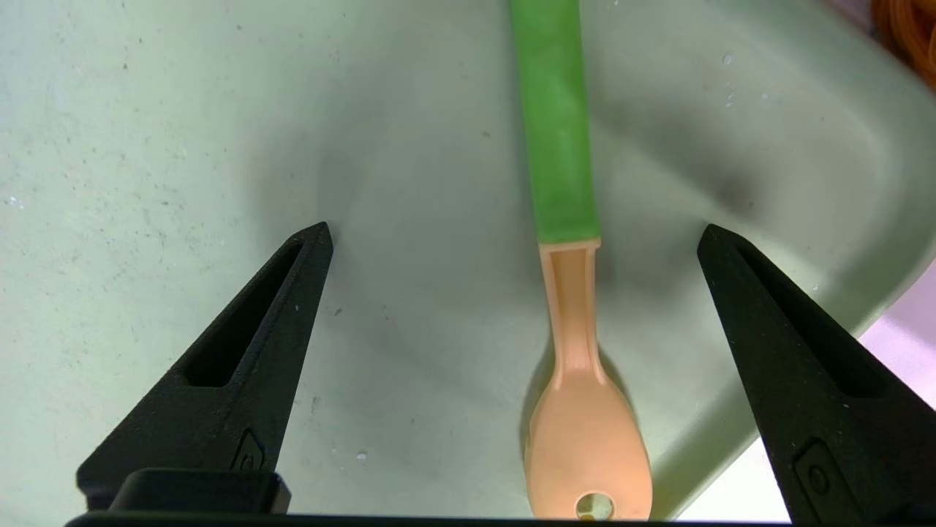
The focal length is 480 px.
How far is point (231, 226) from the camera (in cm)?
12.3
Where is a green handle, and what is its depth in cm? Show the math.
Position in the image: (547, 31)
Opposite edges: (524, 122), (587, 116)
Apparent span = sqrt((587 - 524)**2 + (122 - 116)**2) = 63 px
Physical span ~ 1.4 cm
Distance from the camera = focal length * physical span / apparent span = 480 * 1.4 / 63 = 10.7 cm
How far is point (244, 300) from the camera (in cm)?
8.7
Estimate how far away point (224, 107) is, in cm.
11.3
